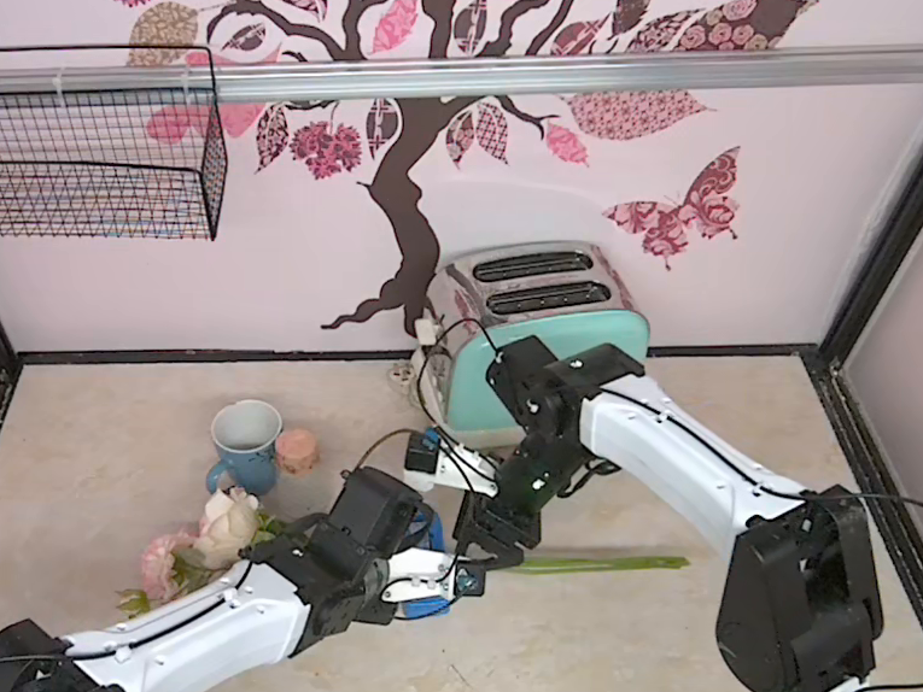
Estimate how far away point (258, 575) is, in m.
0.62
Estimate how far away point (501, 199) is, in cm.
110.3
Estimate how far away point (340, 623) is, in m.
0.68
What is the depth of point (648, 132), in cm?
103.4
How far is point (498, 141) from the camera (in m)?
1.05
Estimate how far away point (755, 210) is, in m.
1.13
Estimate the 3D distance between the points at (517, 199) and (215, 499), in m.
0.55
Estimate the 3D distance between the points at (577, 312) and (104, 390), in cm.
64.1
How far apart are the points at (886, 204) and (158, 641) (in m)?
1.06
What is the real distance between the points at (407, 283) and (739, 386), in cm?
48.0
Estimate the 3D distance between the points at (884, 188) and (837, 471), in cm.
36.2
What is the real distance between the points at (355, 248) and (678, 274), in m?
0.45
